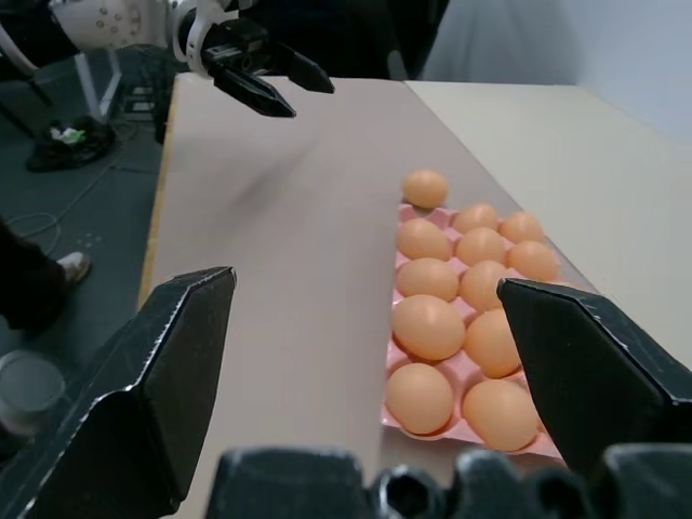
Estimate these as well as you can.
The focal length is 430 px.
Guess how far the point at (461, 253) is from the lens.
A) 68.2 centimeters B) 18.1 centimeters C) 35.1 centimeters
C) 35.1 centimeters
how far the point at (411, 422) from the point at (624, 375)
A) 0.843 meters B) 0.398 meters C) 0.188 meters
C) 0.188 meters
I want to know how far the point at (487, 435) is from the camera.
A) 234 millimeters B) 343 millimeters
A) 234 millimeters
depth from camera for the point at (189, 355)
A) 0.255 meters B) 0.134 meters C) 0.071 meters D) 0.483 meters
C) 0.071 meters
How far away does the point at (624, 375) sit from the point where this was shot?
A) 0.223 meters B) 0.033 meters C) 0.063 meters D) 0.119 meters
C) 0.063 meters
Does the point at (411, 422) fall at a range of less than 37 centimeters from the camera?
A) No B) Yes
B) Yes
